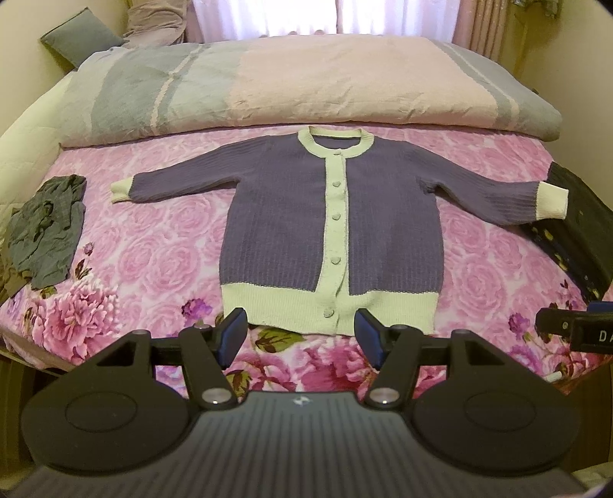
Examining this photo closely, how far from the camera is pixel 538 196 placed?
454mm

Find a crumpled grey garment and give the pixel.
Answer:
(49, 230)

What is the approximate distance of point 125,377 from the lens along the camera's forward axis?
0.199ft

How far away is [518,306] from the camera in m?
0.43

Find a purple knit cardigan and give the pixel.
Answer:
(283, 215)

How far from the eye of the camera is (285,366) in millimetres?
425

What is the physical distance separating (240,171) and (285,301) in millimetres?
357

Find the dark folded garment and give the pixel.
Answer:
[574,222]

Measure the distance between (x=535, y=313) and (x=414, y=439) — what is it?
0.59 meters

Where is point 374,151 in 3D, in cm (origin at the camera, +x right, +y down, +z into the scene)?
(18.9, -23.8, 69.1)

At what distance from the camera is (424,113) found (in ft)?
2.36

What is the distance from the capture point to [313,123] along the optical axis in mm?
788

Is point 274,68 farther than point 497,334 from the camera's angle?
Yes

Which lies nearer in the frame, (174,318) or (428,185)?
(174,318)

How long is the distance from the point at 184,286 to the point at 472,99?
3.094 ft

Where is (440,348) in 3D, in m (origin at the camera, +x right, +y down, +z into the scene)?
(0.046, 0.034, 0.083)

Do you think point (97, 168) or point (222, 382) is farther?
point (97, 168)

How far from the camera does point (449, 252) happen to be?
51.6cm

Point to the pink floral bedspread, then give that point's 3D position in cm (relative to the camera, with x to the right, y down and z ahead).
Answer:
(161, 253), at (-30.2, 1.9, 57.0)

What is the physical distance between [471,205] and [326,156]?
36.8cm

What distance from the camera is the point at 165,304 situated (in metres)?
0.50
